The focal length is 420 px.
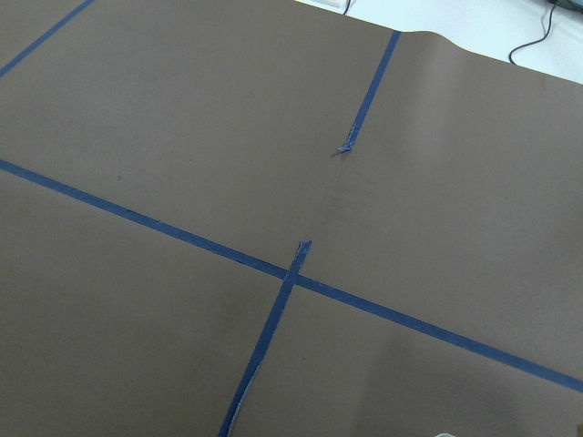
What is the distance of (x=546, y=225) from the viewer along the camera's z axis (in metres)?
0.42

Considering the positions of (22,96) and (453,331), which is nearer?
(453,331)

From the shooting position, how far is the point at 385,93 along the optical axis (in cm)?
51.1

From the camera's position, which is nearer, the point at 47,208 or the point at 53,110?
the point at 47,208

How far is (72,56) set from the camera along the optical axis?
510 millimetres

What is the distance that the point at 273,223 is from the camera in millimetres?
403

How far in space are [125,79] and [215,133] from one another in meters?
0.14

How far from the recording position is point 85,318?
1.127 ft

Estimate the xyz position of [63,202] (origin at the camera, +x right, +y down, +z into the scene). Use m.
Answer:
(-0.216, -0.017, 0.400)

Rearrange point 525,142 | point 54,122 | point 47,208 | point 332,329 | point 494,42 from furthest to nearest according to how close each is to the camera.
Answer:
point 494,42 > point 525,142 > point 54,122 > point 47,208 > point 332,329

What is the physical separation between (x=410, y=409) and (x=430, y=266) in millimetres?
127

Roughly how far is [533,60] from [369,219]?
55.7cm

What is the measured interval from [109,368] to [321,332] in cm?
16.7

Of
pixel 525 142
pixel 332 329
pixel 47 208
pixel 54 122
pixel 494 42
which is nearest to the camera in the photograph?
pixel 332 329

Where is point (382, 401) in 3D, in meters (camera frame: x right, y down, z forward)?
(0.069, 0.138, 0.324)

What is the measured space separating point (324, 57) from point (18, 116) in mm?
359

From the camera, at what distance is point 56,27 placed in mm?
538

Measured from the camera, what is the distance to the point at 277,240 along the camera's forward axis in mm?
393

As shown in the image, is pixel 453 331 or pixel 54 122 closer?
pixel 453 331

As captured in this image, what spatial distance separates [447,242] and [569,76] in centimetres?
53.1

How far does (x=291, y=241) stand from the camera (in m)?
0.39

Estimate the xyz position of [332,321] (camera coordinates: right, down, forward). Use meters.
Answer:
(0.034, 0.085, 0.355)

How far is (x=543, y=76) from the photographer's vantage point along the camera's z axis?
549 mm
